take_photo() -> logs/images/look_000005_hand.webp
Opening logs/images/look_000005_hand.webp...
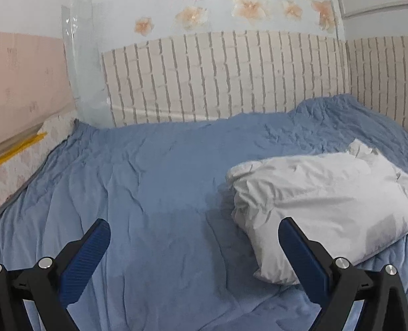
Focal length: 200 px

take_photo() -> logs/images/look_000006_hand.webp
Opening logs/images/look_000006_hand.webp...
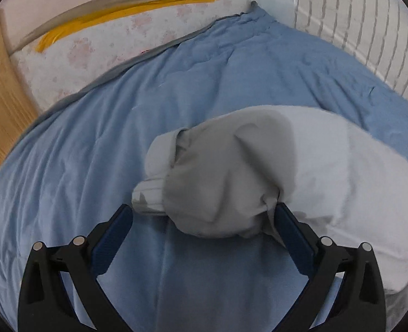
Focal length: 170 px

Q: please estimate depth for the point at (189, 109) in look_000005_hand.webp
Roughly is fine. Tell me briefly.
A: 1.4 metres or so.
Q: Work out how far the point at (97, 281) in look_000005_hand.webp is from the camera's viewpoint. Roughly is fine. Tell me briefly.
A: It's roughly 0.3 metres from the lens.
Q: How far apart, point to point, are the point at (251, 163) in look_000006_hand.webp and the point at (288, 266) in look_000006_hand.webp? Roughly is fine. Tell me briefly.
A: It's about 0.1 metres.
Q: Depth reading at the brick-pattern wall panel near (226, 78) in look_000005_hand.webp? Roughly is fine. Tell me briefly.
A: 1.3 metres.
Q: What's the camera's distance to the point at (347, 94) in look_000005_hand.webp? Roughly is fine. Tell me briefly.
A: The depth is 1.2 metres.
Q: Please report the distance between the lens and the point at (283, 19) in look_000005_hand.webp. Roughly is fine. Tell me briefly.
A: Approximately 1.0 metres.
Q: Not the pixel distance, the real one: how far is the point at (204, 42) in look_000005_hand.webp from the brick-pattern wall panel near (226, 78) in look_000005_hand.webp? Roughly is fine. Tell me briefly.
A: Close to 0.3 metres.
